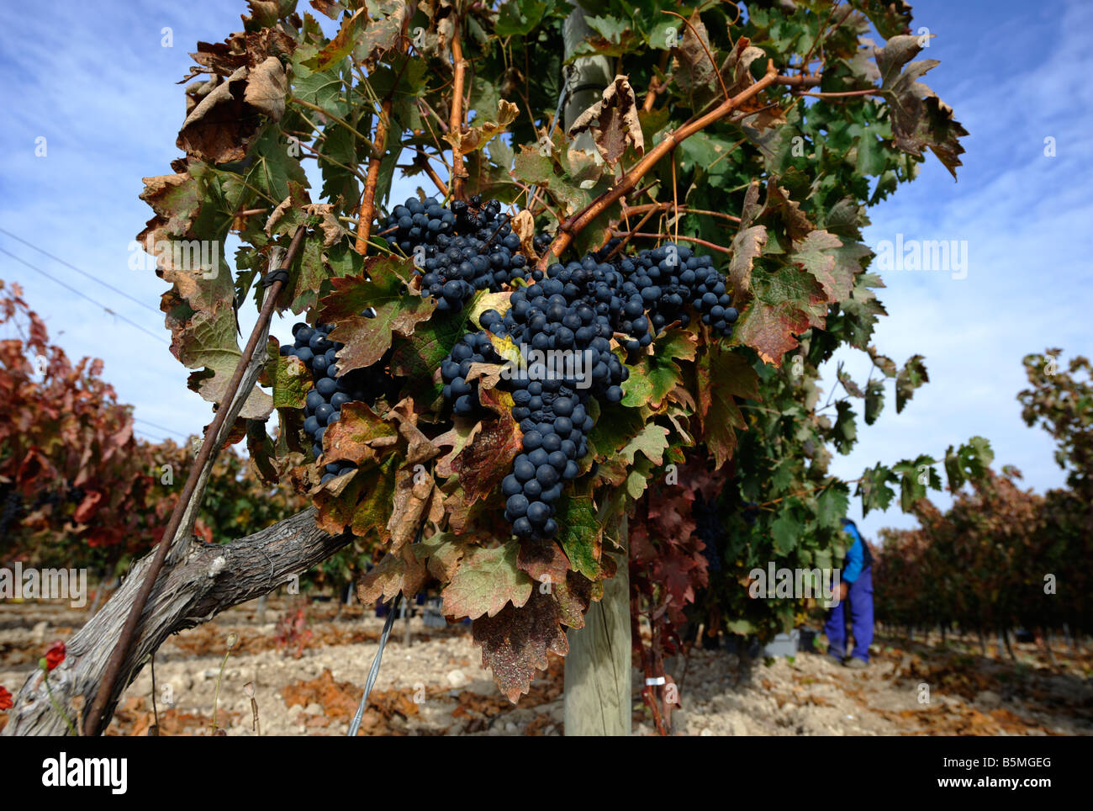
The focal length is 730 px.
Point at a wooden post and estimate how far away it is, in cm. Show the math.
Location: (601, 664)
Endpoints: (590, 734), (623, 522)
Apparent span = sqrt((623 - 590)**2 + (734 - 522)**2) = 215 px
Actual span ~ 18.9 cm
Distance = focal length * actual span / apparent span = 730 * 18.9 / 215 = 64.2 cm
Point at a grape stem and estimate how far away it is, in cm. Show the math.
Location: (646, 166)
Endpoints: (536, 265), (773, 66)
Apparent span = sqrt((773 - 536)**2 + (265 - 66)**2) = 309 px
Actual span ~ 23.5 cm
Distance = focal length * actual span / apparent span = 730 * 23.5 / 309 = 55.5 cm
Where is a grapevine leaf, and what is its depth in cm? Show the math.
Location: (918, 104)
Endpoints: (889, 39), (953, 177)
Apparent span = sqrt((953 - 889)**2 + (177 - 39)**2) = 152 px
Actual span ~ 12.1 cm
Distance = focal length * actual span / apparent span = 730 * 12.1 / 152 = 58.1 cm
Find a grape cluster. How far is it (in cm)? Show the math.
Location: (547, 378)
Endpoints: (517, 533), (572, 262)
Apparent span = sqrt((572 - 517)**2 + (533 - 262)**2) = 277 px
Actual span ~ 17.5 cm
Distance = focal length * actual span / apparent span = 730 * 17.5 / 277 = 46.1 cm
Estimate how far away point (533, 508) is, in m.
0.434
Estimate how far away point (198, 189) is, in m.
0.503
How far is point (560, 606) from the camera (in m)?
0.469
